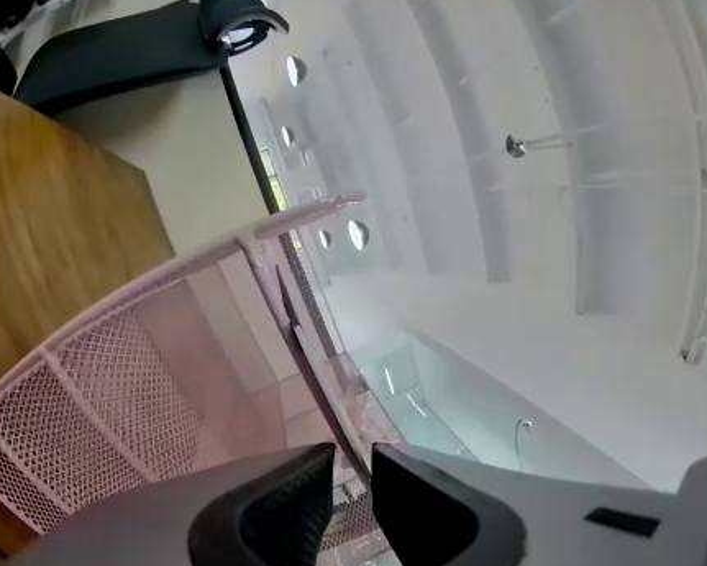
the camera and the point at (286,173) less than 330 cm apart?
no
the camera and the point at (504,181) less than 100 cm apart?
no
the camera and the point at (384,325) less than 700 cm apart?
yes
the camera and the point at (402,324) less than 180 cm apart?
no
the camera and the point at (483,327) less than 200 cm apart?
no
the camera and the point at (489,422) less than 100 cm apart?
no
